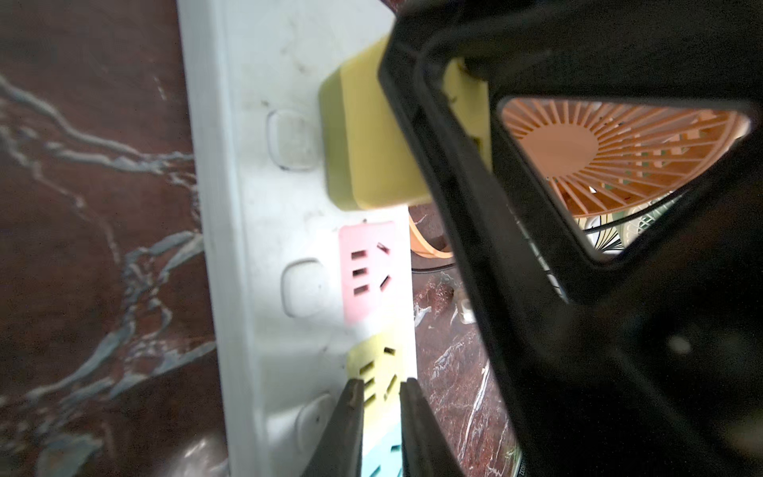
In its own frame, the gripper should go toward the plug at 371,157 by 0.1 in left and 2.8 in up.
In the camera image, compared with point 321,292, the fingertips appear lower.
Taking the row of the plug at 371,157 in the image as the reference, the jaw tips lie below it.
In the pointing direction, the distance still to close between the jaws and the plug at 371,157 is 0.7 in.
